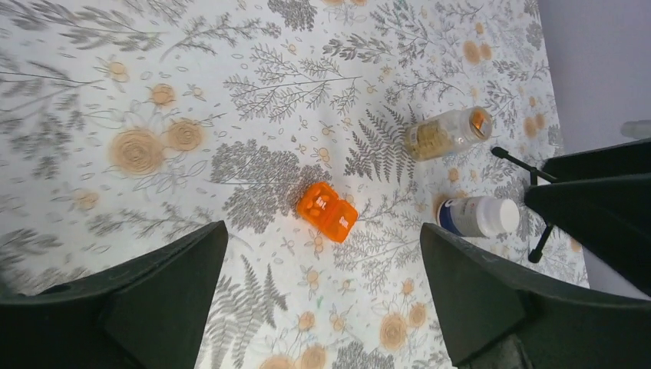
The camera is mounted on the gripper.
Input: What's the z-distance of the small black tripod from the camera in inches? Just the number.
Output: 20.1
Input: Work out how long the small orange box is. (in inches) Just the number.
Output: 2.4
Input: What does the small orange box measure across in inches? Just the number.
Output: 1.5
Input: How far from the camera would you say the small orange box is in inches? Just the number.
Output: 13.1
